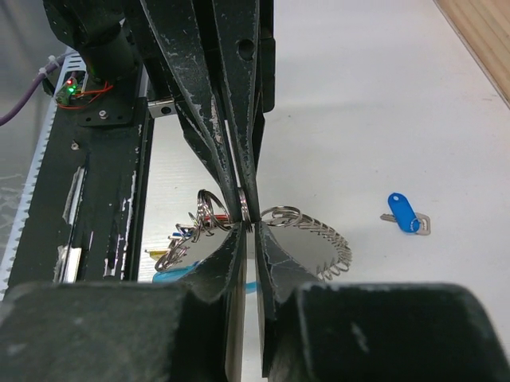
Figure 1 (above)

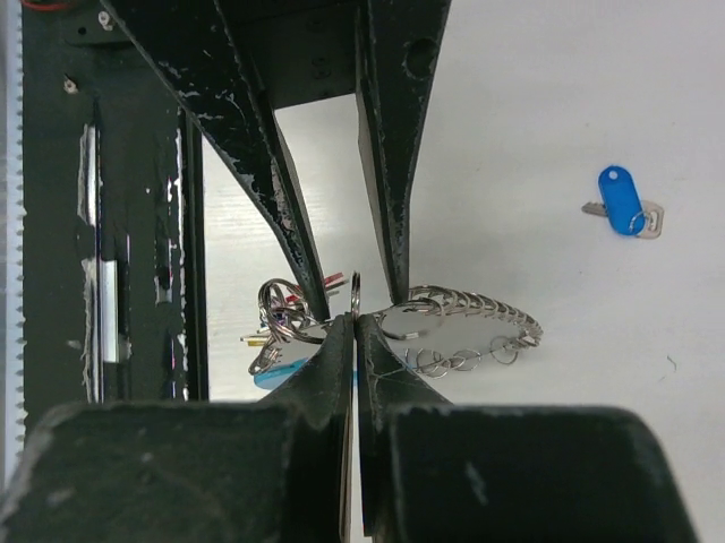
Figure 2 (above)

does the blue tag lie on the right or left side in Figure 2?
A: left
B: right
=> B: right
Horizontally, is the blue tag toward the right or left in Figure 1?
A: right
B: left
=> A: right
